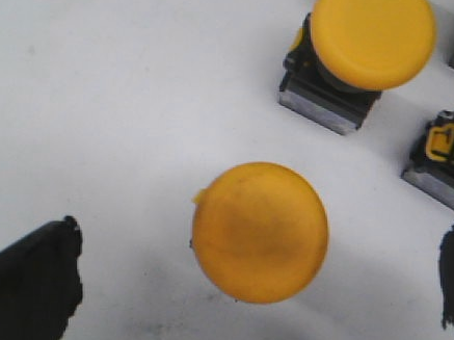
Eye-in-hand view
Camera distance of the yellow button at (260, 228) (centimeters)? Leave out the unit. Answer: 13.8
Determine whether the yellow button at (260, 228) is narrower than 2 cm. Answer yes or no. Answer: no
